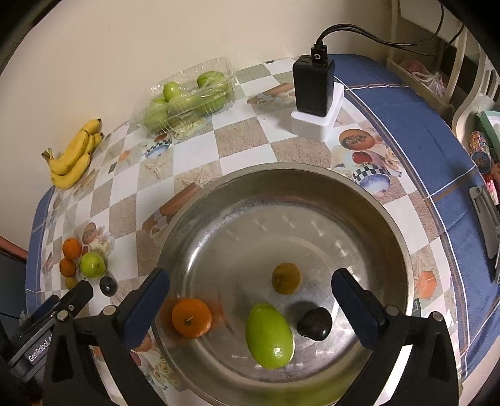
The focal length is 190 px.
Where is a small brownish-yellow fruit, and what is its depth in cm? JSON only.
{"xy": [286, 278], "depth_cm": 14.4}
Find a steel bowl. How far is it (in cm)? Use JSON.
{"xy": [312, 187], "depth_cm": 17.3}
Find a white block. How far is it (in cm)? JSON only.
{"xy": [311, 123], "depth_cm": 19.7}
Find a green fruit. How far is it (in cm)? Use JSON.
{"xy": [269, 336], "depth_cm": 12.0}
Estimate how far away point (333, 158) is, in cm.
20.3
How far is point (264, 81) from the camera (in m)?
0.295
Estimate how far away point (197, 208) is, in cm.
18.1
